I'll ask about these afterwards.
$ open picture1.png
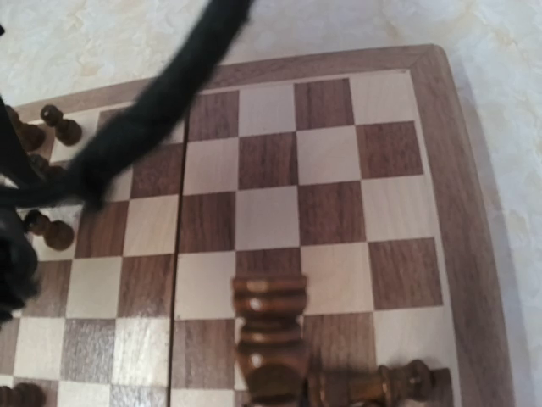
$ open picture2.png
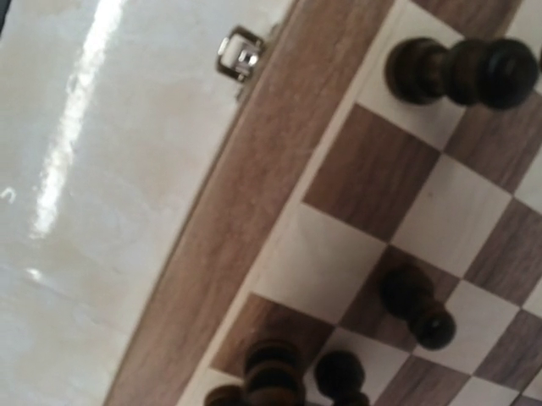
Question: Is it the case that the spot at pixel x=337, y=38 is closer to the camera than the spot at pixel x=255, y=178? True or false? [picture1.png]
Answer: false

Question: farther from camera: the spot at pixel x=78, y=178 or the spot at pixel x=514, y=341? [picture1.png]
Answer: That's the spot at pixel x=514, y=341.

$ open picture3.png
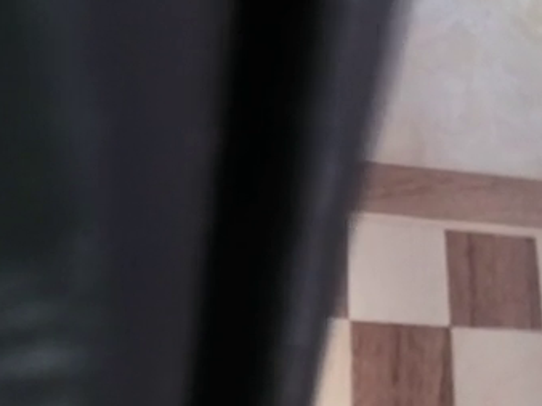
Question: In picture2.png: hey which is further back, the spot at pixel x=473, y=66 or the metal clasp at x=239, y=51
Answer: the metal clasp at x=239, y=51

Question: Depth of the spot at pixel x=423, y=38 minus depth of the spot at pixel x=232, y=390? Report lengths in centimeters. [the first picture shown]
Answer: It's 8.5 cm farther away.

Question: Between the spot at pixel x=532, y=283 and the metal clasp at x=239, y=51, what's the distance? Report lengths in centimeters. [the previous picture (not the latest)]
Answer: approx 12.2 cm

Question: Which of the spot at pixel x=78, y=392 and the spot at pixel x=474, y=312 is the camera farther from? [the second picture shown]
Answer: That would be the spot at pixel x=78, y=392.

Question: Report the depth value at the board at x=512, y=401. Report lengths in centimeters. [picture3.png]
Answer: 22.6 cm, roughly.

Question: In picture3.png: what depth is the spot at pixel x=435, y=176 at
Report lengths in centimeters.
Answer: 25.4 cm from the camera.

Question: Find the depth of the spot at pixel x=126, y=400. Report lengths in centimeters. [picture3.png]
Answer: 4.1 cm from the camera.

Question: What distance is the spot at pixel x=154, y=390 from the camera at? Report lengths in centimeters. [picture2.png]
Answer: Its depth is about 13.3 cm.

